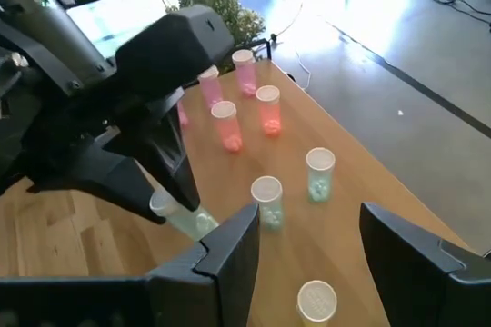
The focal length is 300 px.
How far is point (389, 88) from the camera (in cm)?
192.7
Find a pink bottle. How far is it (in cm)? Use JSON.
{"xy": [243, 59], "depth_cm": 37.8}
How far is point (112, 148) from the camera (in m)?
0.185
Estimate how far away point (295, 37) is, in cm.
237.5
